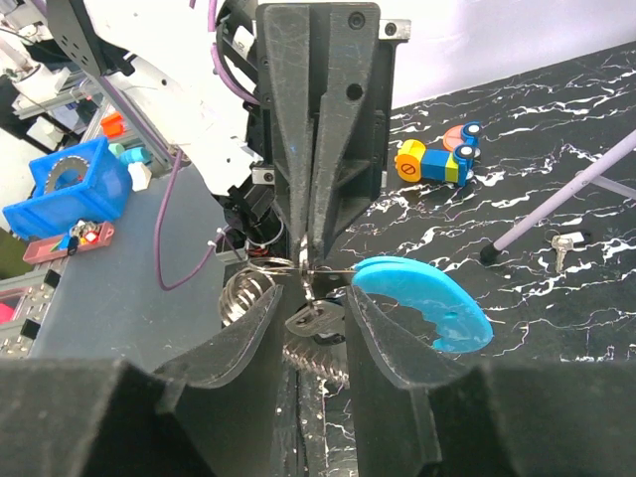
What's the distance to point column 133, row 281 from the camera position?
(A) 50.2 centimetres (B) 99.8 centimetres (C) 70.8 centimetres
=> C
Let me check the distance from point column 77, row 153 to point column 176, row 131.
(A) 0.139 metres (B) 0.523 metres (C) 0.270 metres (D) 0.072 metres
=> B
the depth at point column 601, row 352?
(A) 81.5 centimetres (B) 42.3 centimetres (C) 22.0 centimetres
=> B
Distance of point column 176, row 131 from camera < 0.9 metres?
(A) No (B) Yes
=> B
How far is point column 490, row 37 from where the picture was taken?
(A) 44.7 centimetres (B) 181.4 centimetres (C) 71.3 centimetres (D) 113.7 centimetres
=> C
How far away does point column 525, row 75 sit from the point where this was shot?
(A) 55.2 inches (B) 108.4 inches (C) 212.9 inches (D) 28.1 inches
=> D
